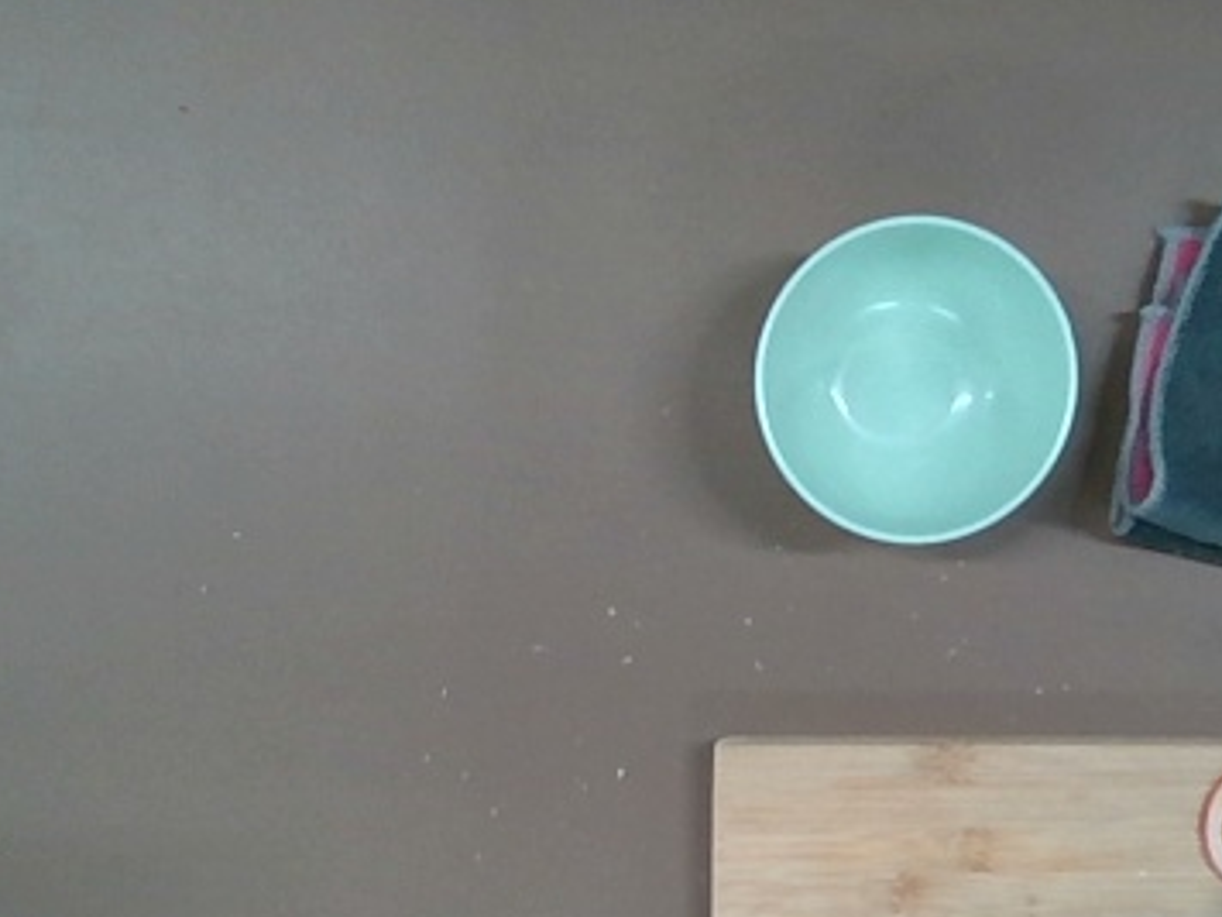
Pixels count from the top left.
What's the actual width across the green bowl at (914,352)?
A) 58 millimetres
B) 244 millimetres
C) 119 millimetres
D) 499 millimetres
C)
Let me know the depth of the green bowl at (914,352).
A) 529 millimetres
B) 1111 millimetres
A)
